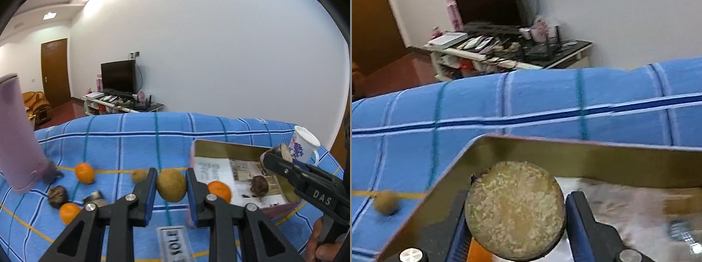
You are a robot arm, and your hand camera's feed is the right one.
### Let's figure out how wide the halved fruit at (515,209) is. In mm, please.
Approx. 35 millimeters.

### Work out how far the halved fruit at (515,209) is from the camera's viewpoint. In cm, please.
Approx. 9.9 centimeters.

